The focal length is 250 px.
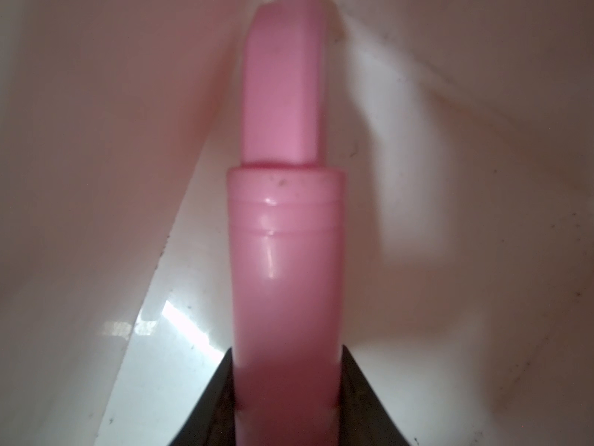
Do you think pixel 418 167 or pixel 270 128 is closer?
pixel 270 128

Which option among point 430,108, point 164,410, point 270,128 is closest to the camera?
point 270,128

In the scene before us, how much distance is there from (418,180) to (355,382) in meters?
0.074

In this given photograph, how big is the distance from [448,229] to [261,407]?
0.096 m

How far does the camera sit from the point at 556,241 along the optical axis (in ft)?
0.359

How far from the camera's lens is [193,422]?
0.190 ft

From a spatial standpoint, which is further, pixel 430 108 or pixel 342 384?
pixel 430 108

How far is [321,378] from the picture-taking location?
6.5 centimetres

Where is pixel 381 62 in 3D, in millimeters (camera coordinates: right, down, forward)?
(31, -56, 94)

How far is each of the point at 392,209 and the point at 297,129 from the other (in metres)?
0.064

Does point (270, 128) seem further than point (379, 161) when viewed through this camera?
No

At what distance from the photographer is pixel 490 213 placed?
0.108 meters

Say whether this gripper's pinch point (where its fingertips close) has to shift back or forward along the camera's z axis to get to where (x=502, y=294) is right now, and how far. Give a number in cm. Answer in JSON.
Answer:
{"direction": "forward", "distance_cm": 1.9}

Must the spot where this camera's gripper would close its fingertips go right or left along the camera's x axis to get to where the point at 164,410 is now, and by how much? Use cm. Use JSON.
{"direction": "left", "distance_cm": 6.2}

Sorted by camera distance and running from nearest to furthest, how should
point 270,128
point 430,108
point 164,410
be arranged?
point 270,128 < point 430,108 < point 164,410

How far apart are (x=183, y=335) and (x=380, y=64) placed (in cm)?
13.8

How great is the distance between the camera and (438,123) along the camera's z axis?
0.326 feet

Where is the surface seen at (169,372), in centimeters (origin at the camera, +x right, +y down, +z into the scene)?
(-6.2, 6.8, 12.0)

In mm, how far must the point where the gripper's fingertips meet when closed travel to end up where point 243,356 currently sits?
38

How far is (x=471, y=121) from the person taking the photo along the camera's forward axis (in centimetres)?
10.0

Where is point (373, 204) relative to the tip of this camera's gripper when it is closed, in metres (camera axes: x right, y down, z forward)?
(0.035, -0.057, 0.010)

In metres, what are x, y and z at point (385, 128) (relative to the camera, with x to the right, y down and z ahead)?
(0.034, -0.035, 0.099)

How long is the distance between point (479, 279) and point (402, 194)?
51mm

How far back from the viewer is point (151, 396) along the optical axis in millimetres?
120

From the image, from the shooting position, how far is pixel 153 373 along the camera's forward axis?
120 mm

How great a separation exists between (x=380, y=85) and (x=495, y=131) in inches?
1.94

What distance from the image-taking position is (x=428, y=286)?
115mm
